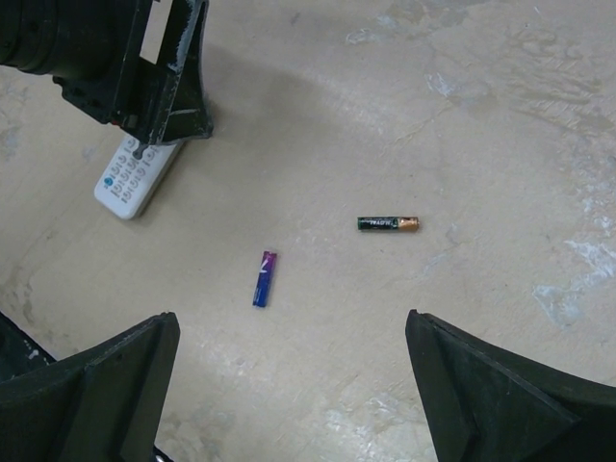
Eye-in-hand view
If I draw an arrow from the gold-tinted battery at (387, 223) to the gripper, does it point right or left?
left
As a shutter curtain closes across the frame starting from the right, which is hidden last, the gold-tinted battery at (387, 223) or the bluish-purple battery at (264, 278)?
the bluish-purple battery
